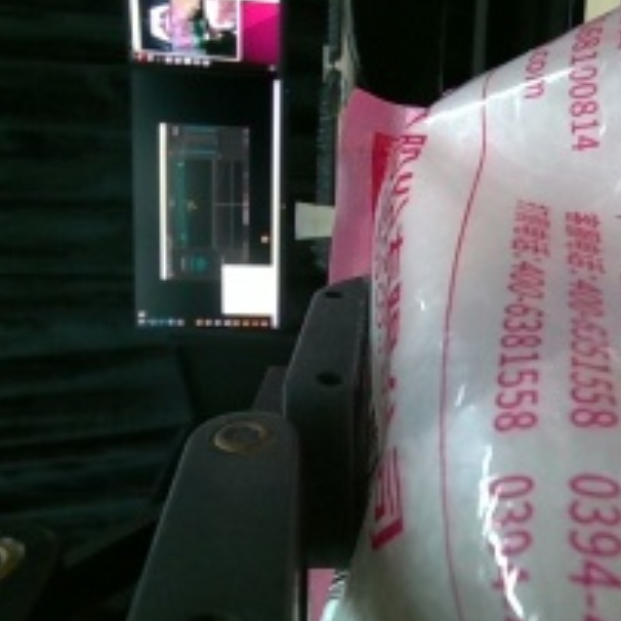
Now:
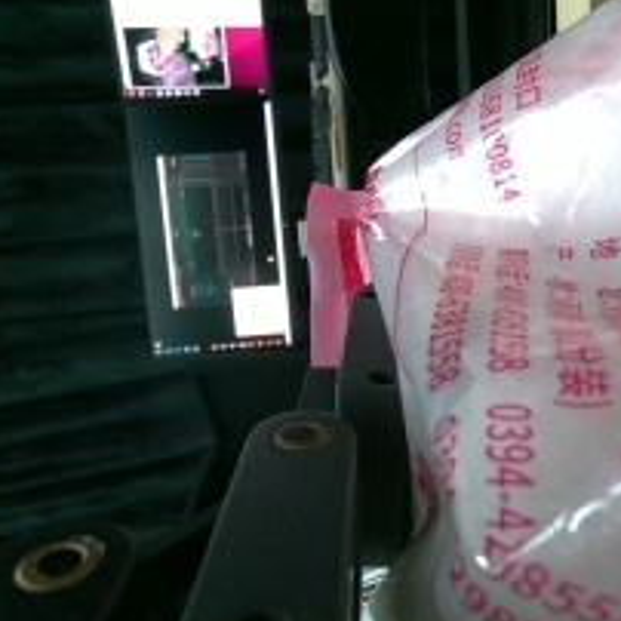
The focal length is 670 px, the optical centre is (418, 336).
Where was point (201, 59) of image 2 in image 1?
[213, 30]
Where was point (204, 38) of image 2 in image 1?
[219, 8]
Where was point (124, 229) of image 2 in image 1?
[119, 194]
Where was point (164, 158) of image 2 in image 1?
[167, 126]
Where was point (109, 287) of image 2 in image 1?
[97, 252]
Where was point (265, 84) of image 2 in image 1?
[277, 62]
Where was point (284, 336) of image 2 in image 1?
[271, 318]
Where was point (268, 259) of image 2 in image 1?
[263, 239]
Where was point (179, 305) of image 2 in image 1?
[168, 276]
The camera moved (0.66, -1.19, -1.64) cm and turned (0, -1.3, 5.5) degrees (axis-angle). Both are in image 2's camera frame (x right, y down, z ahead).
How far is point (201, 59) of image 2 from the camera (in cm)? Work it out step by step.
In image 1: (213, 30)
Lens distortion: small
With the camera's turn undone = (213, 30) rotated by (0, 1.3, -5.5) degrees = (201, 52)
Shift in y = 52 − 59 = -7 px, too small to triangulate
Depth ≈ 195.2 cm
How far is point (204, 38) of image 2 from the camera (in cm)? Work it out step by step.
In image 1: (219, 8)
Lens distortion: small
With the camera's turn undone = (219, 8) rotated by (0, 1.3, -5.5) degrees = (205, 30)
Shift in y = 30 − 38 = -8 px, too small to triangulate
Depth ≈ 194.3 cm
